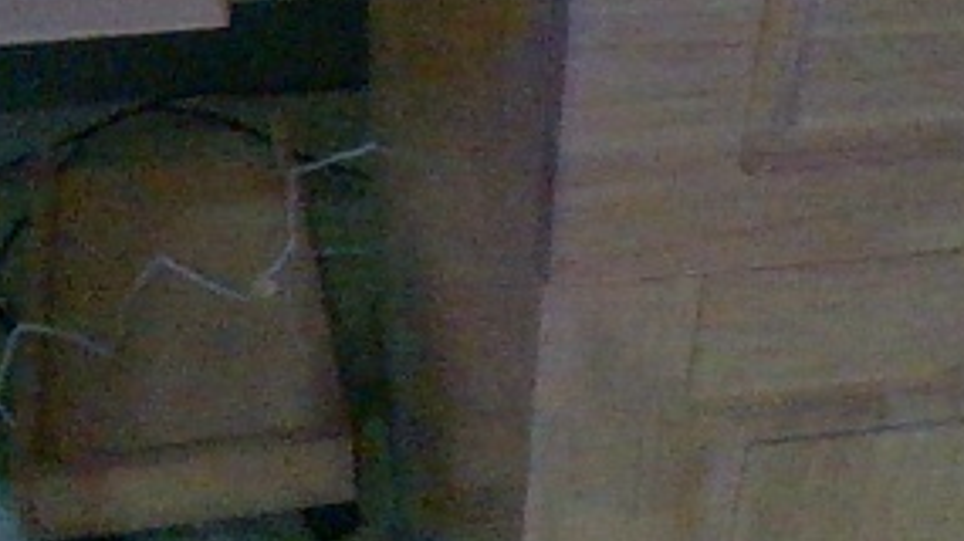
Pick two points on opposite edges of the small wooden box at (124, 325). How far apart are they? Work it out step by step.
Actual span ≈ 24.8 cm
Edge pixels: (10, 342), (322, 296)
Apparent span = √((322 - 10)² + (342 - 296)²) = 315 px
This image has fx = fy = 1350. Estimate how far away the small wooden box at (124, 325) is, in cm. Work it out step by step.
Depth = focal length × actual span / apparent span = 1350 × 24.8 / 315 = 106.3 cm
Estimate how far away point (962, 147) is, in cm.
45.1
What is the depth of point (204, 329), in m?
1.067
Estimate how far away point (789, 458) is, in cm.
52.9
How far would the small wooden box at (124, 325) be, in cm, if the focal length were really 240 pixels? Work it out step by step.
Depth = focal length × actual span / apparent span = 240 × 24.8 / 315 = 18.9 cm
